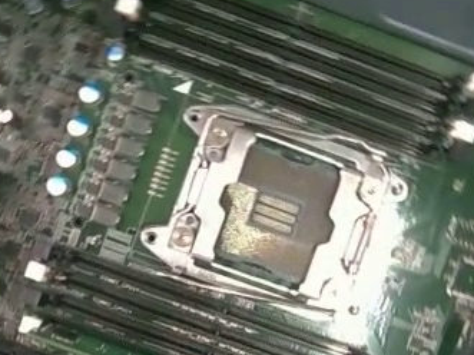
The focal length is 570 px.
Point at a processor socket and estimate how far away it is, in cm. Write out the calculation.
Pixel: (278, 205)
Endpoints: (184, 181), (370, 240)
Size in pixels = √((370 - 184)² + (240 - 181)²) = 195 px
Physical size ≈ 8.5 cm
Distance = focal length · physical size / size in pixels = 570 · 8.5 / 195 = 24.8 cm
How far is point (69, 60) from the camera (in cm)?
24.5
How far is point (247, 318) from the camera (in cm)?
24.7
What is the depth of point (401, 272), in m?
0.249
